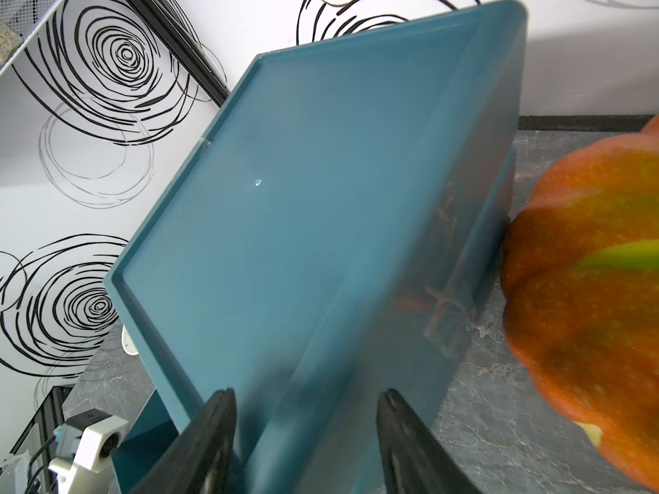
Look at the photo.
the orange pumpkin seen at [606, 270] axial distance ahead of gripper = 5.7 centimeters
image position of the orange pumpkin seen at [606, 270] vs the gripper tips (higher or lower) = higher
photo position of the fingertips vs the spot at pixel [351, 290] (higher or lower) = lower
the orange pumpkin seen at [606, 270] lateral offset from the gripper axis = right by 15.0 centimeters
